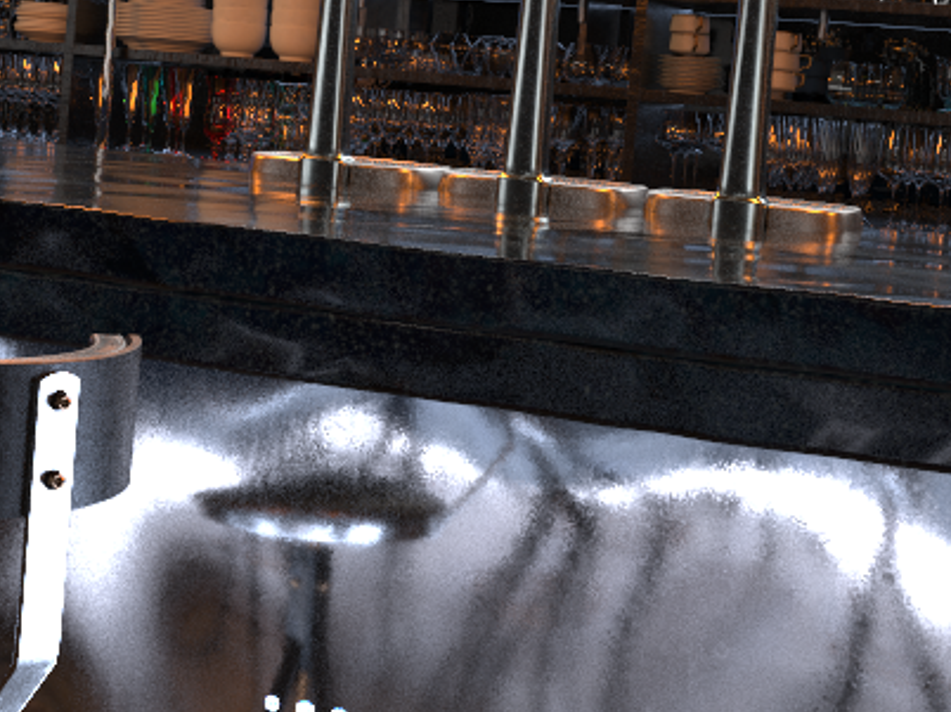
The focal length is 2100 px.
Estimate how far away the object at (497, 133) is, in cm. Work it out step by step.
Endpoints: (500, 96), (491, 168)
Actual size ≈ 18.4 cm
Size in pixels = √((500 − 491)² + (168 − 96)²) = 73 px
Distance from the camera = focal length × actual size / size in pixels = 2100 × 18.4 / 73 = 529.3 cm
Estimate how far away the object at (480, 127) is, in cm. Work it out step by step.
Endpoints: (485, 94), (482, 168)
Actual size ≈ 18.1 cm
Size in pixels = √((485 − 482)² + (168 − 94)²) = 74 px
Distance from the camera = focal length × actual size / size in pixels = 2100 × 18.1 / 74 = 513.6 cm
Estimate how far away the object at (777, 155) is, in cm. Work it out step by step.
Endpoints: (780, 116), (777, 196)
Actual size ≈ 19.0 cm
Size in pixels = √((780 − 777)² + (196 − 116)²) = 80 px
Distance from the camera = focal length × actual size / size in pixels = 2100 × 19.0 / 80 = 498.8 cm
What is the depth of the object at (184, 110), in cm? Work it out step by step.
Endpoints: (189, 66), (182, 154)
Actual size ≈ 23.0 cm
Size in pixels = √((189 − 182)² + (154 − 66)²) = 88 px
Distance from the camera = focal length × actual size / size in pixels = 2100 × 23.0 / 88 = 548.9 cm
